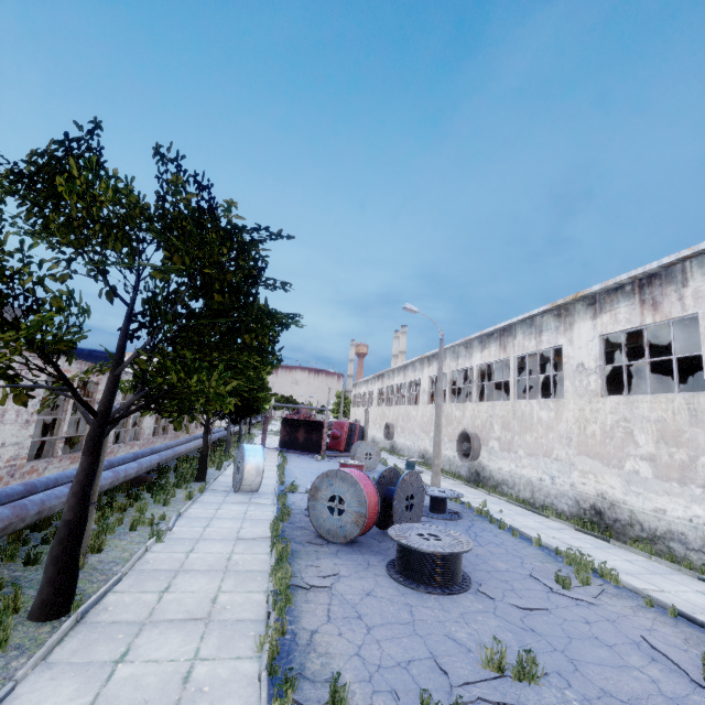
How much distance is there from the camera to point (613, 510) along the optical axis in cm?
1355

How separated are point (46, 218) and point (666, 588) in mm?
16080

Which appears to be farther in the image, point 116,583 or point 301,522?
point 301,522

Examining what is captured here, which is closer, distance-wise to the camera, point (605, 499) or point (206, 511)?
point (206, 511)

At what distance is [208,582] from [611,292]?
17.3 metres

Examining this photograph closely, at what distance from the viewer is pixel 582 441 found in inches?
602

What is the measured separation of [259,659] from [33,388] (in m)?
5.50

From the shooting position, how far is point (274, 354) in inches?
380

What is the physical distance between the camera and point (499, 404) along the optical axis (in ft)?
70.3

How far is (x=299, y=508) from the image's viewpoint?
13.8 m

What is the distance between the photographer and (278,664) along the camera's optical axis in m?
5.21

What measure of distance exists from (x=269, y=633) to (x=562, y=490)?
15.1 meters

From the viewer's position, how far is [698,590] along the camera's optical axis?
9.26 m

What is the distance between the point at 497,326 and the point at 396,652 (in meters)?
19.3

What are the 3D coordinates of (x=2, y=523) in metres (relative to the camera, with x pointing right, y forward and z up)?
(-6.72, 6.77, -3.29)

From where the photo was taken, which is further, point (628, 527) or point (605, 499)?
point (605, 499)

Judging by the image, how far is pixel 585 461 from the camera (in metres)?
15.0

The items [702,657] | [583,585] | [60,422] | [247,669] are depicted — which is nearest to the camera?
[247,669]

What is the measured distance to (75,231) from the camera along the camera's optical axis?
5.52 meters

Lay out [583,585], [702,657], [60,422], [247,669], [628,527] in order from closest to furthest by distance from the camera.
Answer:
[247,669]
[702,657]
[583,585]
[628,527]
[60,422]

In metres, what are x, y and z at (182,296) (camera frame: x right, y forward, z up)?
(-3.14, 6.50, 1.03)

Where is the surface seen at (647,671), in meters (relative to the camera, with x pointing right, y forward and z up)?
(4.85, 5.80, -5.25)

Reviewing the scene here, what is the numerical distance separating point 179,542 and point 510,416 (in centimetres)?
1753
